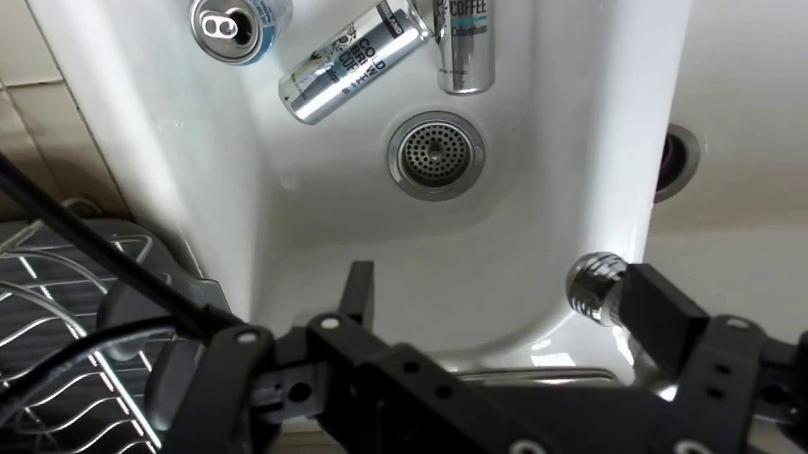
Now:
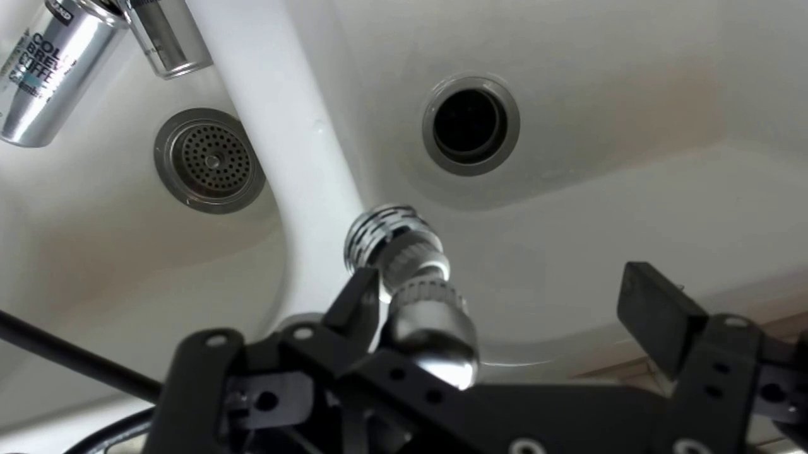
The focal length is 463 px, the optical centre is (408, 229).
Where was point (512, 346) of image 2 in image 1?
hidden
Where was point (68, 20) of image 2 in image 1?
[398, 34]
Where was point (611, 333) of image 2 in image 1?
hidden
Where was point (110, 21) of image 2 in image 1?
[423, 35]
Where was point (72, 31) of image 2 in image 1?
[393, 39]
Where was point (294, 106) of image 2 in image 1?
[638, 190]
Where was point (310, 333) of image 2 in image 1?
on the gripper
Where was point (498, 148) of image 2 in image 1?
[668, 189]
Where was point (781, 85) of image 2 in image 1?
out of view
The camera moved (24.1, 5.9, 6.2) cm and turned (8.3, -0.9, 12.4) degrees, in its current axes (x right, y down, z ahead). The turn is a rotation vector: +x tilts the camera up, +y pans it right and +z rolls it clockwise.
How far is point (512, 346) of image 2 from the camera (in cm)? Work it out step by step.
Match in image 1: hidden, so can't triangulate
Estimated depth ≈ 40.0 cm
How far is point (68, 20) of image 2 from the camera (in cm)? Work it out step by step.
Match in image 1: (398, 34)
Lens distortion: small
Corrected for the turn = (398, 34) rotated by (-8.3, 0.9, -12.4) degrees = (373, 114)
Parallax in x = 373 - 68 = 305 px
Pixels from centre = 373 - 408 = -35 px
Depth = (focal length × move right - pixels from centre × move ahead) / parallax = (463 × 24.1 - (-35) × 6.2) / 305 = (11158.3 - (-217)) / 305 = 11375.3 / 305 = 37.3 cm
